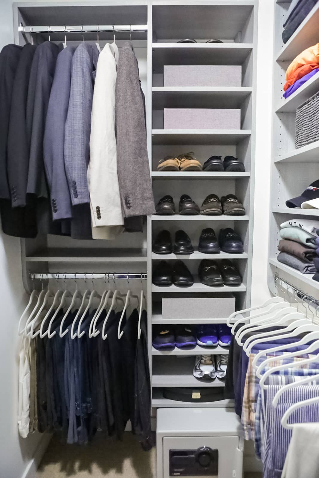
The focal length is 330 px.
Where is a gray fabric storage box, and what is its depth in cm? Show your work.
Location: (202, 76)
Edge pixels: (164, 75), (240, 76)
Span in the image = √((240 − 164)² + (76 − 75)²) = 76 px
Physical span ≈ 34.4 cm
Distance = focal length × physical span / span in the image = 330 × 34.4 / 76 = 149.4 cm
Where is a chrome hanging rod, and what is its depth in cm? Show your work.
Location: (82, 28)
Edge pixels: (17, 30), (146, 27)
Span in the image = √((146 − 17)² + (30 − 27)²) = 129 px
Physical span ≈ 55.9 cm
Distance = focal length × physical span / span in the image = 330 × 55.9 / 129 = 143.0 cm
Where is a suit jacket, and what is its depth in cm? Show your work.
Location: (131, 139)
Edge pixels: (125, 43), (137, 215)
Span in the image = √((137 − 125)² + (215 − 43)²) = 172 px
Physical span ≈ 64.1 cm
Distance = focal length × physical span / span in the image = 330 × 64.1 / 172 = 123.0 cm
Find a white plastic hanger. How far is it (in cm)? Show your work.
Location: (140, 309)
Edge pixels: (138, 340), (141, 274)
Span in the image = √((141 − 138)² + (340 − 274)²) = 66 px
Physical span ≈ 31.9 cm
Distance = focal length × physical span / span in the image = 330 × 31.9 / 66 = 159.5 cm
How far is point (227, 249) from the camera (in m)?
1.538
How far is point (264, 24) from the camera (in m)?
1.535
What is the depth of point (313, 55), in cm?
118.5
